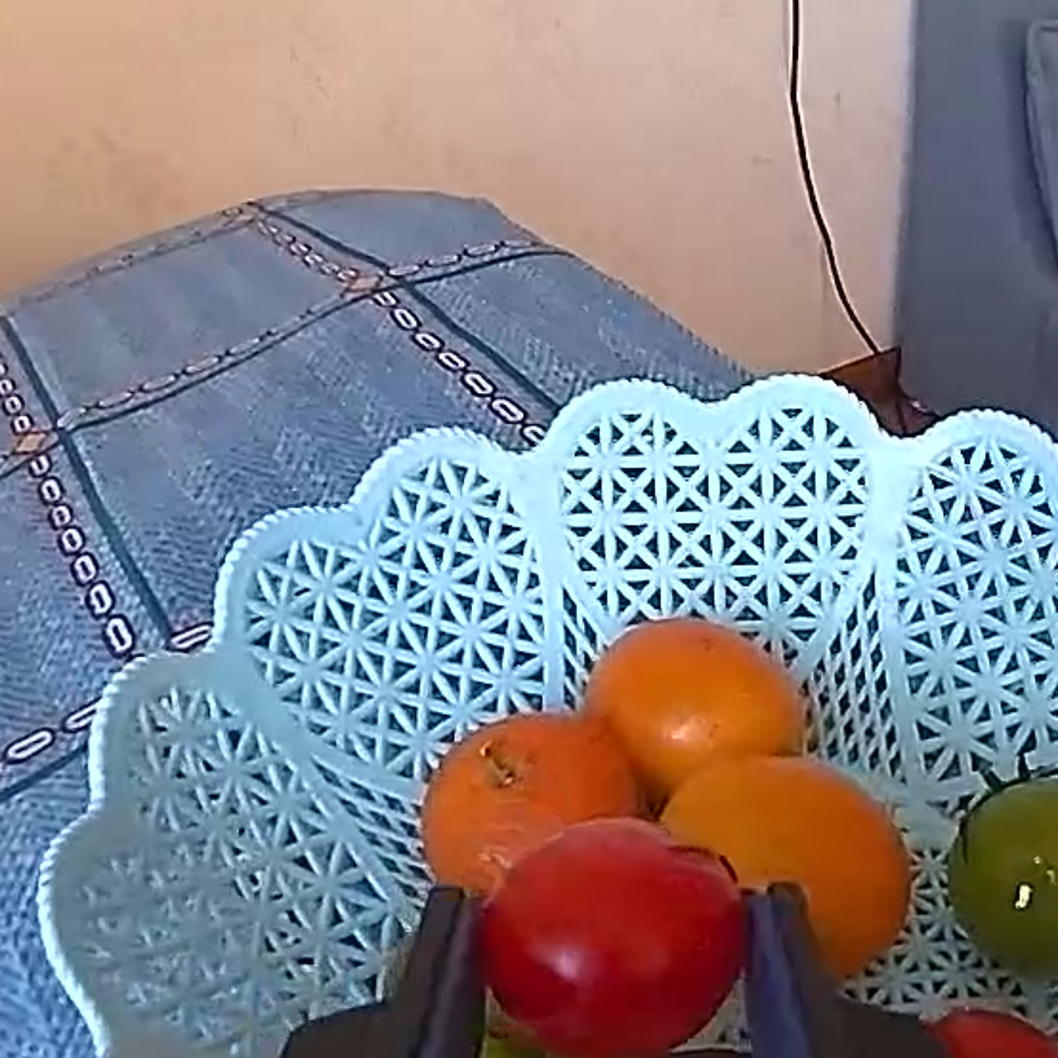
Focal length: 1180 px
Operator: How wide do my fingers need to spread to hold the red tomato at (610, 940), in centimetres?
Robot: 2.6 centimetres.
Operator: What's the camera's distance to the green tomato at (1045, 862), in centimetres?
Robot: 18.4 centimetres.
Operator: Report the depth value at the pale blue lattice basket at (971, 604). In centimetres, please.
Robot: 23.9 centimetres.
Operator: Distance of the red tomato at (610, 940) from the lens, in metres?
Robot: 0.113 metres.
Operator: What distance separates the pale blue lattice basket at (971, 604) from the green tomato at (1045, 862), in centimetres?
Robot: 7.1 centimetres.
